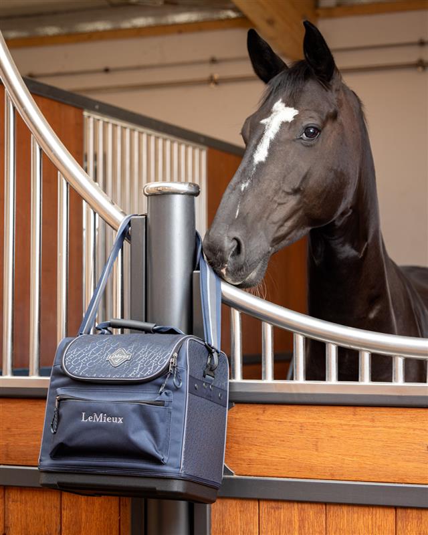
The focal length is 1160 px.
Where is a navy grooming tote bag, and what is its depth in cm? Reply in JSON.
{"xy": [139, 405], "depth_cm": 230.5}
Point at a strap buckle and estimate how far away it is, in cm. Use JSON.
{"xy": [211, 361], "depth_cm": 242.4}
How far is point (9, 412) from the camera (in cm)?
277.7
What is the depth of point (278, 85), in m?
3.036
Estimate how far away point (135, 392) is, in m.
2.324
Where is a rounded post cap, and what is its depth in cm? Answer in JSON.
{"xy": [171, 188], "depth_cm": 257.6}
